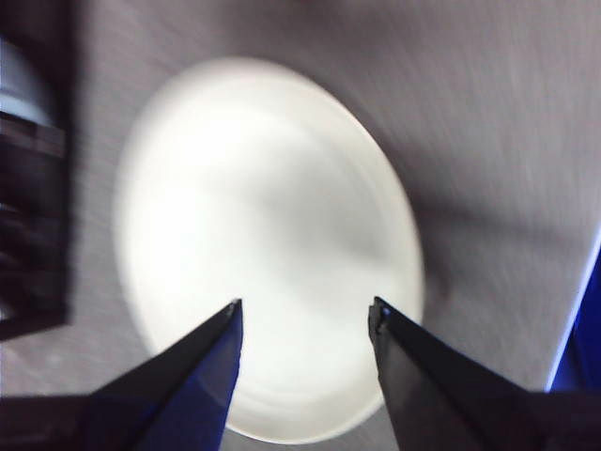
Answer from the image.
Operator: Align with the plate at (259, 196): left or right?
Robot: I'm going with left.
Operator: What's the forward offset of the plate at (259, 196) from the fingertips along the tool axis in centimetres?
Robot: About 13.1 cm along the axis.
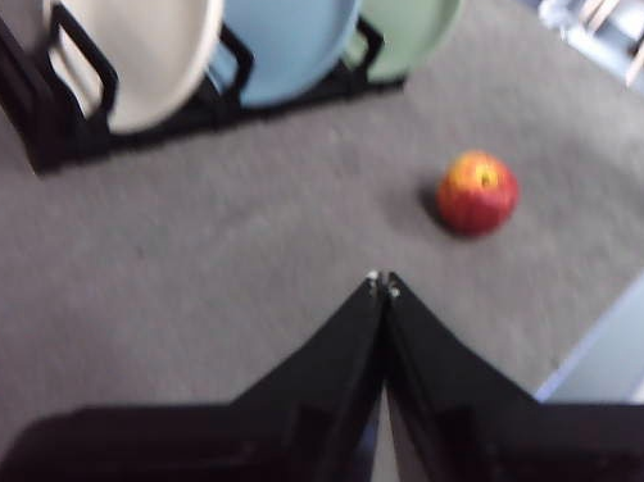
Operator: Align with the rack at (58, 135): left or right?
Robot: I'm going with left.
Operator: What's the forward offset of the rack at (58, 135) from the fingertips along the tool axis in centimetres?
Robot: About 30.5 cm along the axis.
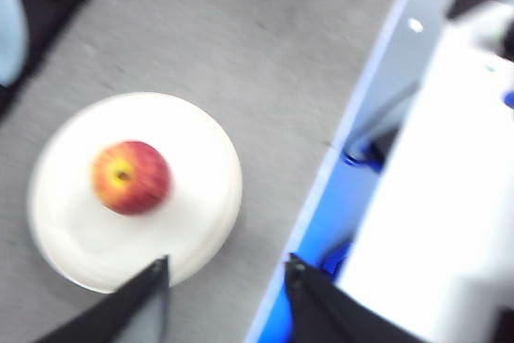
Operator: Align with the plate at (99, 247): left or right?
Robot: I'm going with left.
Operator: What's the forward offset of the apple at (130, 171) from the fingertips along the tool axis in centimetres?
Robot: About 23.9 cm along the axis.
